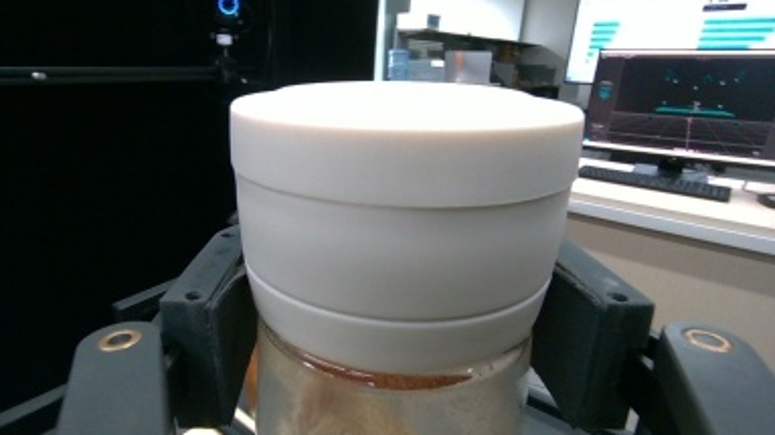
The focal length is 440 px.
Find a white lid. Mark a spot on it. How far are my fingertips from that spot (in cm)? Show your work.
Where the fingertips would meet: at (380, 256), depth ≈ 11.2 cm
White lid: at (338, 140), depth ≈ 5.6 cm
Forward = object depth − fingertip depth = 5.6 − 11.2 = -5.6 cm
Right of the fingertips ≈ -1.0 cm
Down from the fingertips ≈ -1.9 cm
Straight-line distance = √(forward² + right² + down²) = √((-5.6)² + (-1.0)² + (-1.9)²) = 6.0 cm
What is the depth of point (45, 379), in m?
1.144
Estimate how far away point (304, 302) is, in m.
0.069
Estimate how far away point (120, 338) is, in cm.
7.1
